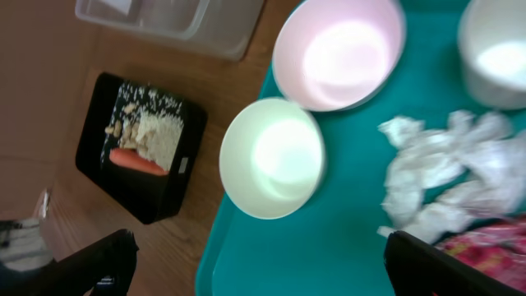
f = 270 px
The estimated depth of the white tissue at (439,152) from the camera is 20.4cm.
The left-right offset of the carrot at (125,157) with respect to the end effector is 22.5cm left.
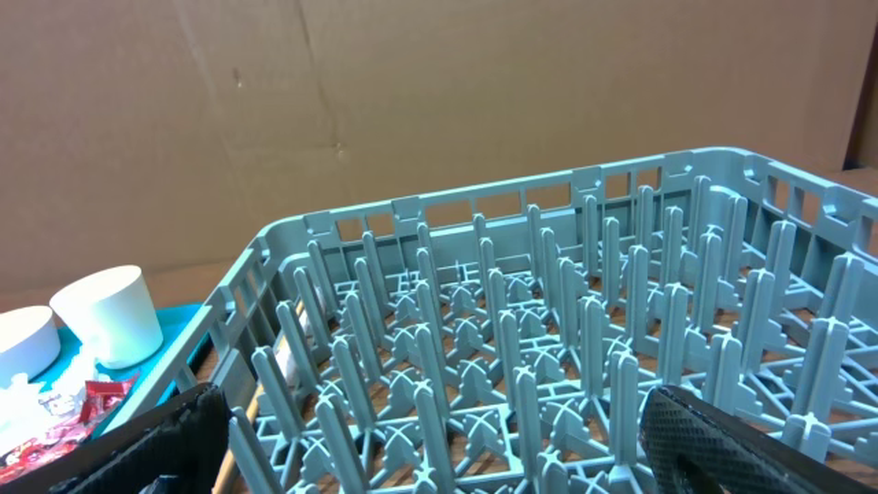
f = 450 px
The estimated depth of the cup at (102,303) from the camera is 38.2cm.
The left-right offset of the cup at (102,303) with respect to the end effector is 29.0cm left.
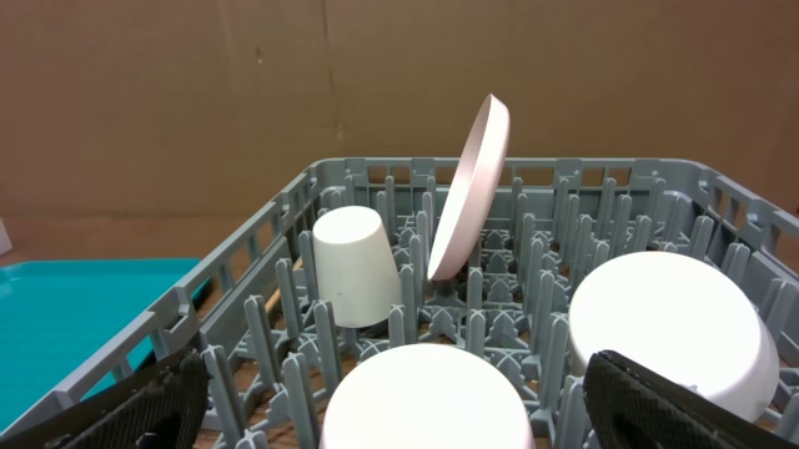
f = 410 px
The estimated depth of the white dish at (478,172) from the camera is 30.1cm.
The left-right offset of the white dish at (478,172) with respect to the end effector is 6.0cm right.
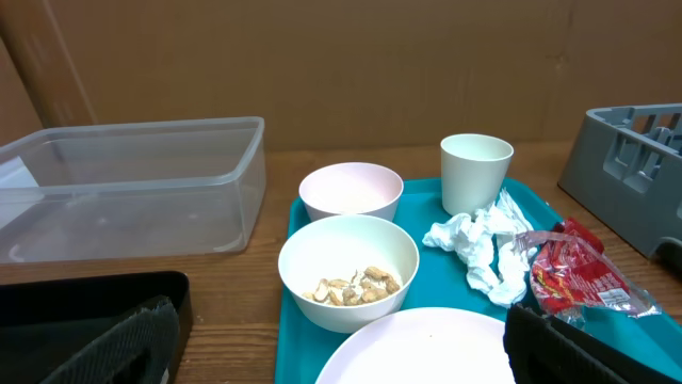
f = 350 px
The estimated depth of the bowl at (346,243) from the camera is 33.1cm.
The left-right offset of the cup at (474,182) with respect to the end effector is 13.8cm right.
